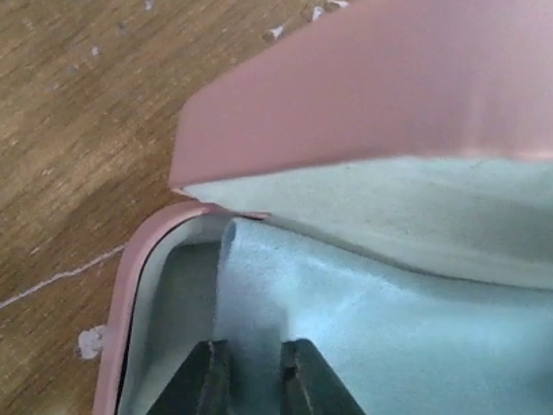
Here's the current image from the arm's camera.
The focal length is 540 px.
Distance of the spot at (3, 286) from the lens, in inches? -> 3.6 in
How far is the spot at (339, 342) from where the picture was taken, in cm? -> 11.6 cm
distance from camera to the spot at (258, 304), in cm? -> 10.0 cm
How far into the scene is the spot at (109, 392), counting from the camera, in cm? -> 9.6 cm
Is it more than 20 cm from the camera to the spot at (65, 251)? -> no
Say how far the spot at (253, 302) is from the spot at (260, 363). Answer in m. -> 0.011 m
